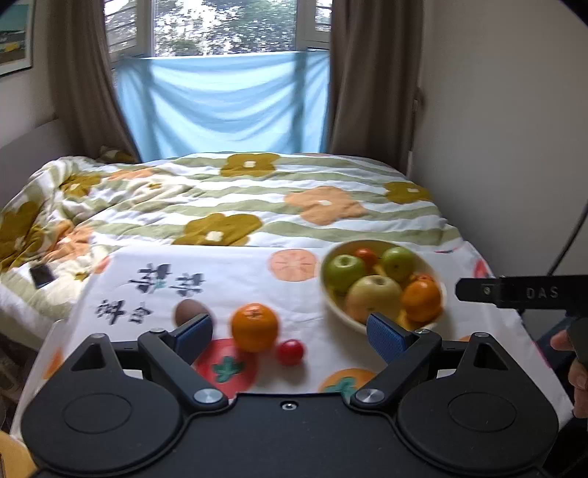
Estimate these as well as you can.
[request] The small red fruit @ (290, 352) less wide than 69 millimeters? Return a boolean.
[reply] true
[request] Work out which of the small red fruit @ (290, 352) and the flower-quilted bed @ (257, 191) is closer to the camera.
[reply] The small red fruit sits closer.
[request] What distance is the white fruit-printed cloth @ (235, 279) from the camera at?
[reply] Somewhere near 41.3 centimeters.
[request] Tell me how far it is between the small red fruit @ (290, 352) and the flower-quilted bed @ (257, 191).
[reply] Roughly 82.3 centimeters.
